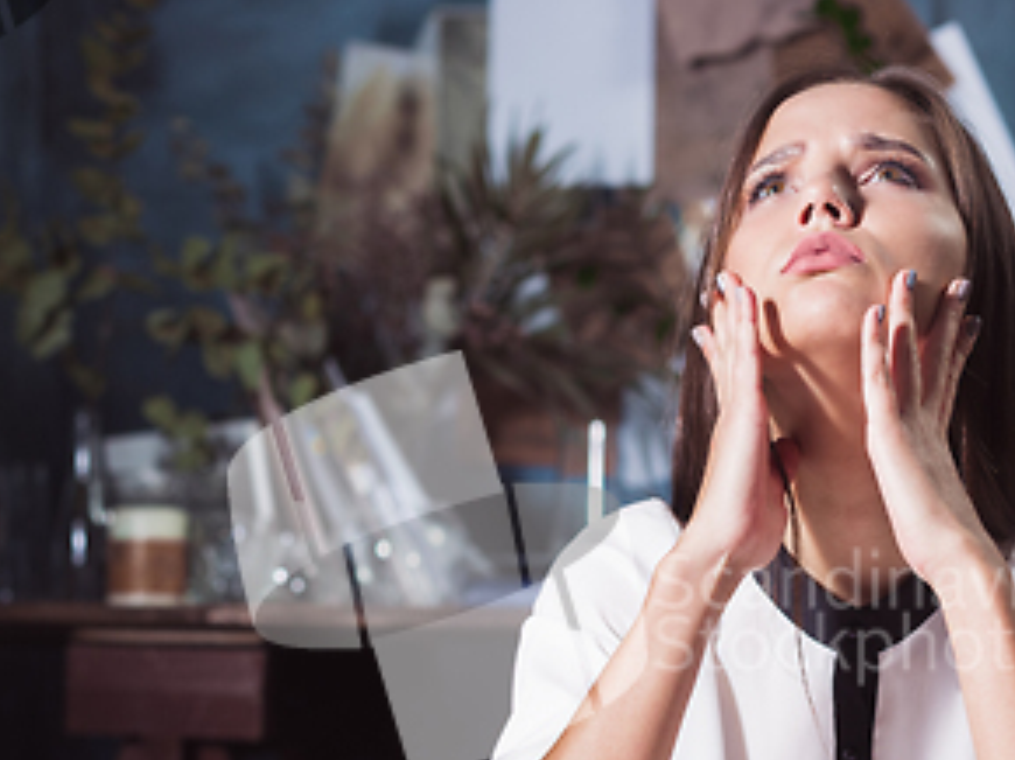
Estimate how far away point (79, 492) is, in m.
2.041
